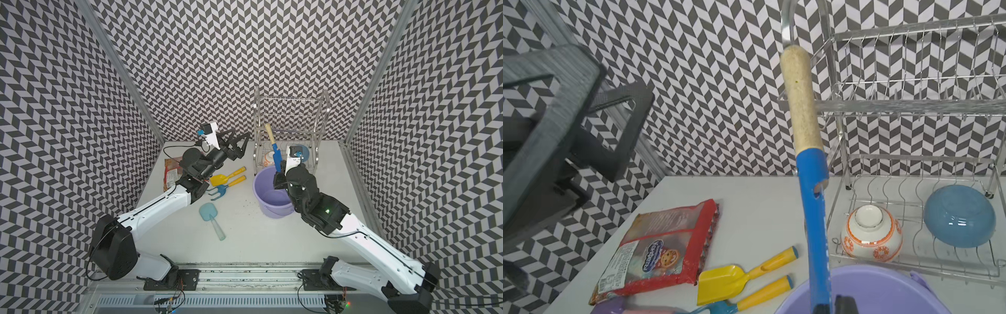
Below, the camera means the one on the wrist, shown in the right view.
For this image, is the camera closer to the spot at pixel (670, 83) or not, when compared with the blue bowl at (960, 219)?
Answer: no
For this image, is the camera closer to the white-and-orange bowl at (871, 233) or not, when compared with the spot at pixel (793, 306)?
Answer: no
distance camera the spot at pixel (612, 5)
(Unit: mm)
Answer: 628 millimeters
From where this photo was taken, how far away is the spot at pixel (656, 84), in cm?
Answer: 71.5 centimeters
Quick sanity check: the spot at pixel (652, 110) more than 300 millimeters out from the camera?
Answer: yes
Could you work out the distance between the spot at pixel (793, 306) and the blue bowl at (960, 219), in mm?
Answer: 295 millimeters
